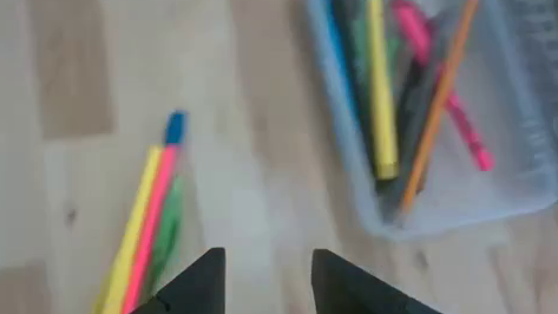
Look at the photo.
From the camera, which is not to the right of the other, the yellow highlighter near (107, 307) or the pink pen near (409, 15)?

the yellow highlighter

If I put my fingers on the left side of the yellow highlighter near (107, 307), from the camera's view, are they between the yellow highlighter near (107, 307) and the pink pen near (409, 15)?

no

